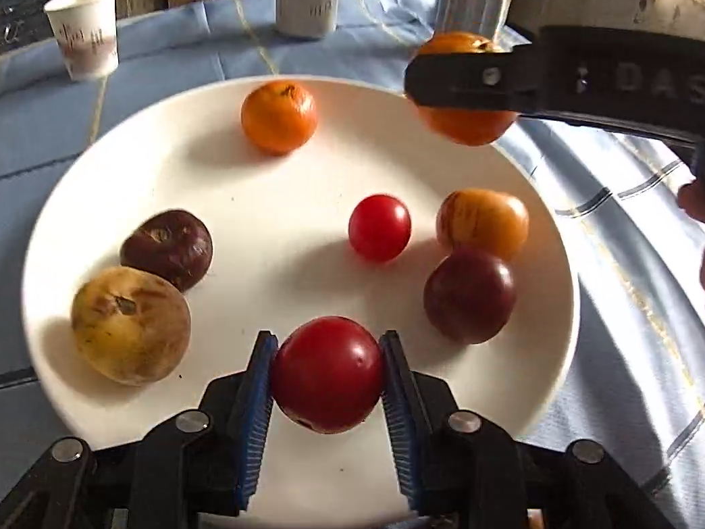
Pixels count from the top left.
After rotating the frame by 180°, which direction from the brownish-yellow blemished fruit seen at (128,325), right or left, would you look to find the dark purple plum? left
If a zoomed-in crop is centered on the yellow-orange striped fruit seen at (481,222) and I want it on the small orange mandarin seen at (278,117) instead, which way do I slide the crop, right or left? left
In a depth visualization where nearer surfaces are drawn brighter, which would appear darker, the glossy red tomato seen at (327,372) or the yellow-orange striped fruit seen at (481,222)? the yellow-orange striped fruit
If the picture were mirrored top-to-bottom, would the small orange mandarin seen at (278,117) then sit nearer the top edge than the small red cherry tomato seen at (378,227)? no
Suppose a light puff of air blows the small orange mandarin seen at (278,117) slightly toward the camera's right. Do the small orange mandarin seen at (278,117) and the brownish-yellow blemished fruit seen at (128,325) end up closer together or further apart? further apart
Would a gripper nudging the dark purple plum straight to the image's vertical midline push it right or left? left
